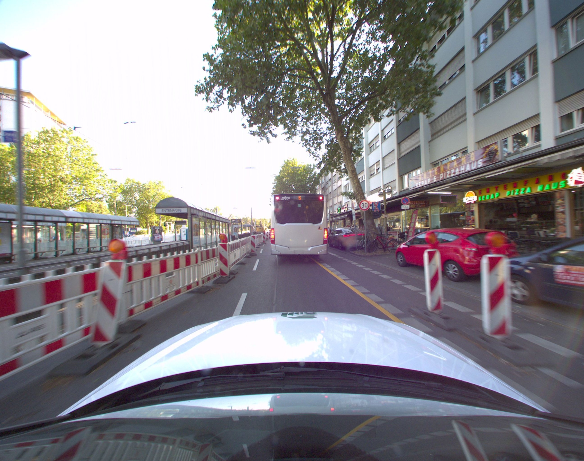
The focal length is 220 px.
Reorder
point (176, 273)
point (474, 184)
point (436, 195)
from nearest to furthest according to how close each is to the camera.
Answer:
point (176, 273), point (474, 184), point (436, 195)

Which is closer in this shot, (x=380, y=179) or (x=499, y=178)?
(x=499, y=178)

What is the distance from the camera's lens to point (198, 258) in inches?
217

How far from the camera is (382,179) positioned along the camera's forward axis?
2249 cm

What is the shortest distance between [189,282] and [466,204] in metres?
14.4

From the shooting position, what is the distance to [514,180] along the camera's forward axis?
9.80m

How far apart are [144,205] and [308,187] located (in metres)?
46.0

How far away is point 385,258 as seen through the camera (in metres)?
10.6

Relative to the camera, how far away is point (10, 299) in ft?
7.22

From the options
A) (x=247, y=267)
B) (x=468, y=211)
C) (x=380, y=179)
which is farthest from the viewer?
(x=380, y=179)

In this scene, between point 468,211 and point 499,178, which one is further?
point 468,211

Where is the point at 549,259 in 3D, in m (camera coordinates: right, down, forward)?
(4.44, 0.53, 3.83)

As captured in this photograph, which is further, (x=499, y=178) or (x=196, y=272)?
(x=499, y=178)

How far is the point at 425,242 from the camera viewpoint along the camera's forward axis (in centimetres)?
760

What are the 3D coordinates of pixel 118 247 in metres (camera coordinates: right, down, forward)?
(-16.78, 1.68, 20.66)

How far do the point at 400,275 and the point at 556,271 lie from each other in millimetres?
3643

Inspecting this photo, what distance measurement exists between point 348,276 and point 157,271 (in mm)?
5278

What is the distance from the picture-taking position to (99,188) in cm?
4246

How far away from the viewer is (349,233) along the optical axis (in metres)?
14.9

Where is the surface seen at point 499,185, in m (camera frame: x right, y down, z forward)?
(9.71, -2.05, 10.40)

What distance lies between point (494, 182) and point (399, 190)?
27.2ft

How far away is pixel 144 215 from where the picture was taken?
61.4 m

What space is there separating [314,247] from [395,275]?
3.35 metres
